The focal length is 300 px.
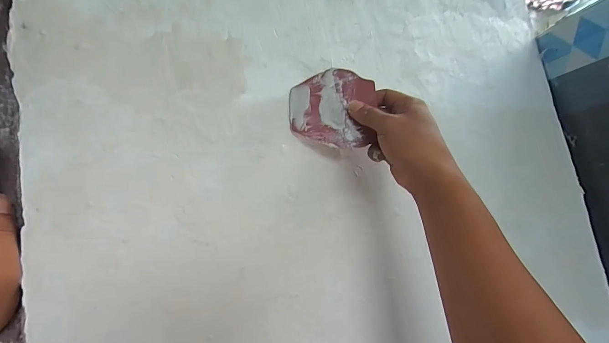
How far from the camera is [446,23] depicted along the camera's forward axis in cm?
52.8

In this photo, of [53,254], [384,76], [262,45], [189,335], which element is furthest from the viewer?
[384,76]

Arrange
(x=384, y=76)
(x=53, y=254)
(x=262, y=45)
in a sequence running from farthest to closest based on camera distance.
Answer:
(x=384, y=76), (x=262, y=45), (x=53, y=254)

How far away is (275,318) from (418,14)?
0.498 metres

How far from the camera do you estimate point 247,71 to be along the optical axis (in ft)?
1.140

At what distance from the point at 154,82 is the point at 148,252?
16.0 centimetres

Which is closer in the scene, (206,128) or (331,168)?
(206,128)

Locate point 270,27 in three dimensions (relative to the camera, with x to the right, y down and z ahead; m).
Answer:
(-0.042, -0.175, 0.370)

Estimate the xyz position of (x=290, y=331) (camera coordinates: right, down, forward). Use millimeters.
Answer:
(-14, 163, 311)

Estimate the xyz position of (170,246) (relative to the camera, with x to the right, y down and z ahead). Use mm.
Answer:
(-122, 68, 278)

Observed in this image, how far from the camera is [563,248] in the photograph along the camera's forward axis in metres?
0.575

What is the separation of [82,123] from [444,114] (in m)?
0.474

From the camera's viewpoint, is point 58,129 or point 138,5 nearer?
point 58,129

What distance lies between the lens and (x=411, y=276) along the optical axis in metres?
0.380

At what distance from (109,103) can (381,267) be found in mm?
339

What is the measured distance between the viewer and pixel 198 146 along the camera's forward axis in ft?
1.003

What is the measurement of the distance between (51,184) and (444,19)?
1.950 feet

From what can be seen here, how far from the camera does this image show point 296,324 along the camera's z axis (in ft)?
1.034

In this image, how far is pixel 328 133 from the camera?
352 millimetres

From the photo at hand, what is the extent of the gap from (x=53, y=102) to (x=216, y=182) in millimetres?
149

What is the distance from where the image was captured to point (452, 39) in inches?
20.85

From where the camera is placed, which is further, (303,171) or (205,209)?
(303,171)

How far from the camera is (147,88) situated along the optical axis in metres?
0.293
